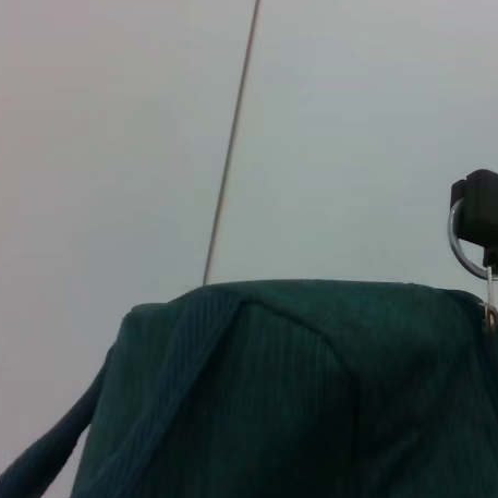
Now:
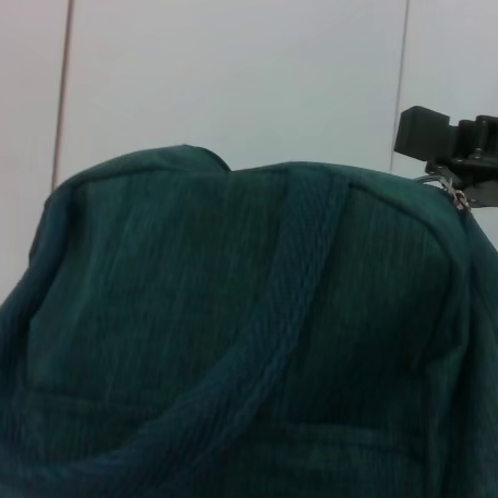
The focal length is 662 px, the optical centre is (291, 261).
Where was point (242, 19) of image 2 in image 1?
[389, 150]
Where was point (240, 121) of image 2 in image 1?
[381, 248]
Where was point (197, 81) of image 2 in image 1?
[341, 208]
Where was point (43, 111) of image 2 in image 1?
[193, 236]
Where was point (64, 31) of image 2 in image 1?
[221, 162]
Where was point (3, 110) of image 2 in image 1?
[158, 234]
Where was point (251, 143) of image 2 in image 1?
[391, 270]
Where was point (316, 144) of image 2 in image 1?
[460, 273]
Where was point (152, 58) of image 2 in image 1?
[299, 187]
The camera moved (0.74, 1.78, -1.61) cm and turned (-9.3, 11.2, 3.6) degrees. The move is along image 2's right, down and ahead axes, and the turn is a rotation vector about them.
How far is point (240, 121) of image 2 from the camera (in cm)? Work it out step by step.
Match in image 1: (381, 248)
Lens distortion: small
With the camera's turn undone = (381, 248) rotated by (9.3, -11.2, -3.6) degrees = (247, 138)
Parallax in y = 138 - 121 = 17 px
Pixels from centre = 138 - 261 = -123 px
Depth = (focal length * move down - pixels from centre * move ahead) / parallax = (662 * 1.78 - (-123) * (-1.61)) / 17 = (1178.36 - 198.03) / 17 = 980.33 / 17 = 57.7 cm
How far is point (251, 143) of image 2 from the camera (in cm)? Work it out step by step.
Match in image 1: (391, 270)
Lens distortion: small
With the camera's turn undone = (391, 270) rotated by (9.3, -11.2, -3.6) degrees = (258, 160)
Parallax in y = 160 - 143 = 17 px
Pixels from centre = 160 - 261 = -101 px
Depth = (focal length * move down - pixels from centre * move ahead) / parallax = (662 * 1.78 - (-101) * (-1.61)) / 17 = (1178.36 - 162.61) / 17 = 1015.75 / 17 = 59.8 cm
